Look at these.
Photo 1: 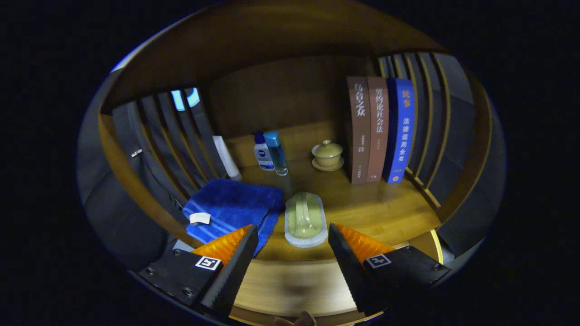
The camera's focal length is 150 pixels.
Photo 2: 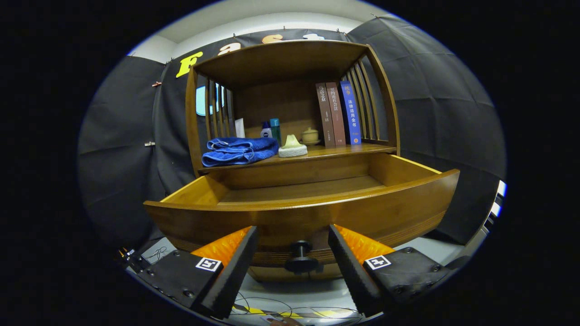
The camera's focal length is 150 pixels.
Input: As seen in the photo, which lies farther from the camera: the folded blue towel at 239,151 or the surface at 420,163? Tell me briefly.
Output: Looks like the surface at 420,163.
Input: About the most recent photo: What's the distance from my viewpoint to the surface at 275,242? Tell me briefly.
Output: Its depth is about 14.3 cm.
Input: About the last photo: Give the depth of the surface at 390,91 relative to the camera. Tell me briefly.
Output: Somewhere near 26.9 cm.
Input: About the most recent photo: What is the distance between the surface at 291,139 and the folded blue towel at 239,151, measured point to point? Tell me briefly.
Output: It's about 13.2 cm.
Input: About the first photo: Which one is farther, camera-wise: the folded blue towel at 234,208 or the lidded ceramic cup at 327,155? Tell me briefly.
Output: The lidded ceramic cup is further away.
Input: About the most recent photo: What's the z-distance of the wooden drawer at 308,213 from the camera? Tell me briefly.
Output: Approximately 13.5 cm.
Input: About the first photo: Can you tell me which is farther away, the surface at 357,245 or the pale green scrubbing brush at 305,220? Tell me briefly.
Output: The pale green scrubbing brush at 305,220 is more distant.
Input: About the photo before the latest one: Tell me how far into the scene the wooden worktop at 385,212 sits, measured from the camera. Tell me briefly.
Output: The camera is 23.7 cm from the wooden worktop at 385,212.
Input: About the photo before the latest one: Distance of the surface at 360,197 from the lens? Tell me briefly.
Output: The surface at 360,197 sits about 29.1 cm away.
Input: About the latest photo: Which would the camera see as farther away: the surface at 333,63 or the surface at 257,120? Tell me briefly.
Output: The surface at 257,120 is farther.
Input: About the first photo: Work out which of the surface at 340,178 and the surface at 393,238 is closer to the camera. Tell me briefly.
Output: the surface at 393,238
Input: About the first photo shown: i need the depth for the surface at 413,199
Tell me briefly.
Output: 23.8 cm, roughly.
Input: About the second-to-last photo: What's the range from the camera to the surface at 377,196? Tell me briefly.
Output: I'd say 27.8 cm.
